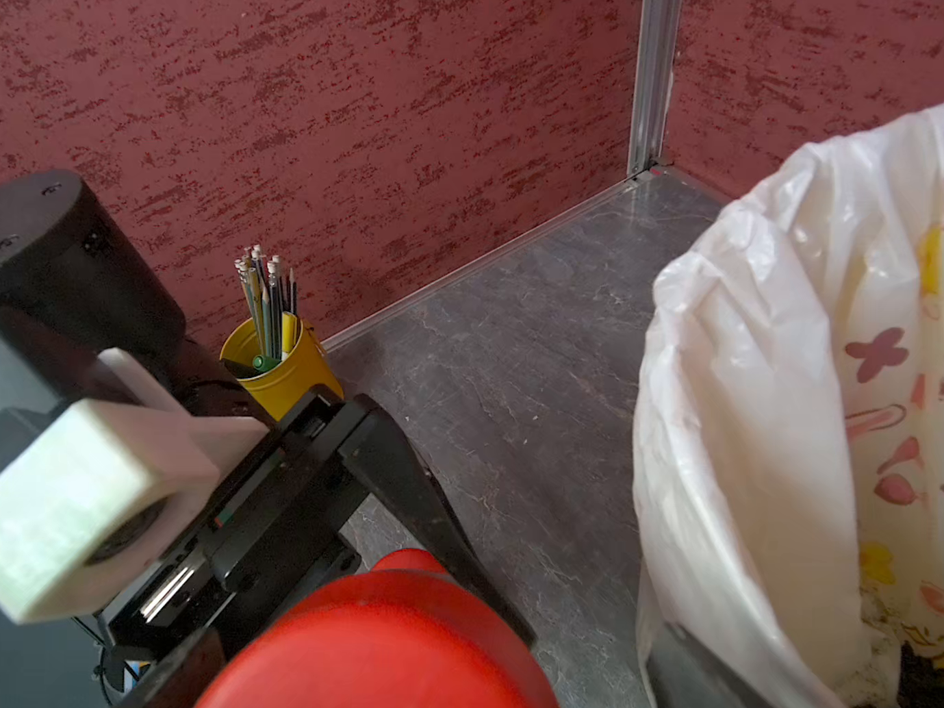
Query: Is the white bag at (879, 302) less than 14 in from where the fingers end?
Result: yes
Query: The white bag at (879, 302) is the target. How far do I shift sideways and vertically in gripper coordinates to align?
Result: right 7.1 in / up 1.4 in
